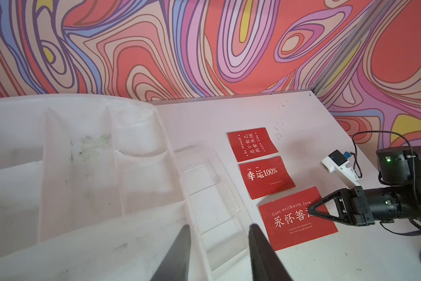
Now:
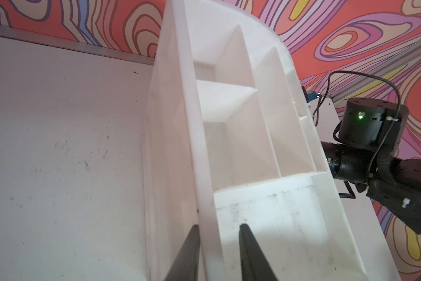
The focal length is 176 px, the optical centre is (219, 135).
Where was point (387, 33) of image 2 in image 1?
[328, 25]
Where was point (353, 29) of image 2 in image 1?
[296, 32]
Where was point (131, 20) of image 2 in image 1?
[129, 79]
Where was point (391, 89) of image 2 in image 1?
[356, 65]
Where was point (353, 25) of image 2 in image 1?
[294, 29]
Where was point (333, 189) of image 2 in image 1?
moved
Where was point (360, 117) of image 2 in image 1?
moved
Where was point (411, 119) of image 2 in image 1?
[382, 83]
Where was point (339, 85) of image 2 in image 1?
[314, 76]
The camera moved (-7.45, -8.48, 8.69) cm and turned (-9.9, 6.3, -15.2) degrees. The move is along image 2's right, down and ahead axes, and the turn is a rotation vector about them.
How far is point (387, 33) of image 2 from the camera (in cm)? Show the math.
Same point in image 1: (328, 25)
Lens distortion: small, but non-square pixels can throw off triangulation
Depth ~ 49.6 cm
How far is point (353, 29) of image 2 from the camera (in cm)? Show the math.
Same point in image 1: (296, 32)
Lens distortion: small, but non-square pixels can throw off triangulation
Depth ~ 46.5 cm
